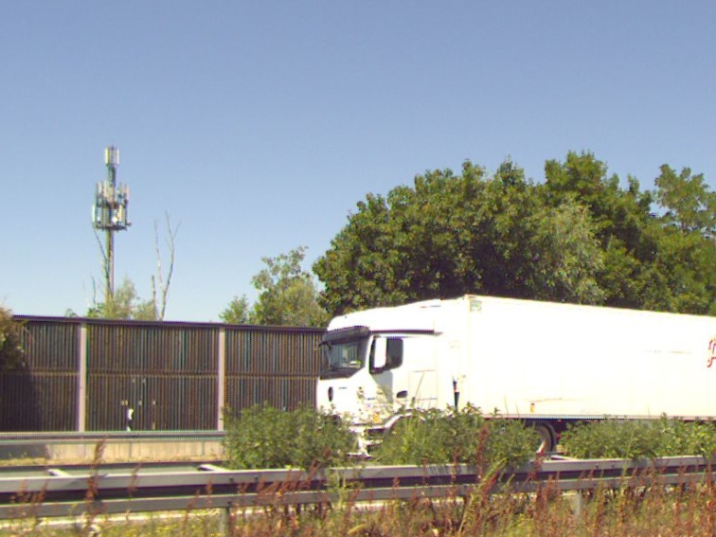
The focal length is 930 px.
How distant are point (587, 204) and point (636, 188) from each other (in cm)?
220

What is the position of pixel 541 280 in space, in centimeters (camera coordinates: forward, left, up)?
(3852, -765, -48)

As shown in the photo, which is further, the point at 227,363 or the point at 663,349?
the point at 227,363

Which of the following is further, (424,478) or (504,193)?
(504,193)

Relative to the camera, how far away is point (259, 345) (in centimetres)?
2940

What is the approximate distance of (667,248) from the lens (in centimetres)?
4152

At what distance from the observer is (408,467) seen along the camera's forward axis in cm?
863

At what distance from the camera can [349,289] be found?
35093 millimetres

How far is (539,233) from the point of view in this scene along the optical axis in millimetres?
36681

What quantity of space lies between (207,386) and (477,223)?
12.4 metres

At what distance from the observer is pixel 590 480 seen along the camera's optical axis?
843 cm

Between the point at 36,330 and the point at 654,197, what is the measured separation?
32732mm

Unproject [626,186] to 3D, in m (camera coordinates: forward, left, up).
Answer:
(43.32, -12.55, 3.68)

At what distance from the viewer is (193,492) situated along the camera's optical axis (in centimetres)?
769

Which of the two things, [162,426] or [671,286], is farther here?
[671,286]

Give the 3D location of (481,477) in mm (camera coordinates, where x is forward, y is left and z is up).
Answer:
(8795, -1196, -1939)

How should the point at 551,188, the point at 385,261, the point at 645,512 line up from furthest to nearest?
the point at 551,188
the point at 385,261
the point at 645,512

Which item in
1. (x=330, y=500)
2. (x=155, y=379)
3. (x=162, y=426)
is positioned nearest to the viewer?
(x=330, y=500)

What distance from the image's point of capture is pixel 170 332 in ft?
93.6

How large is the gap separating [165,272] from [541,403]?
67.4 ft

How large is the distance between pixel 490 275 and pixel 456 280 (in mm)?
2010

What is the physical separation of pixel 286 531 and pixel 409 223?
26.4 m

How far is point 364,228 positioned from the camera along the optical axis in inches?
1432
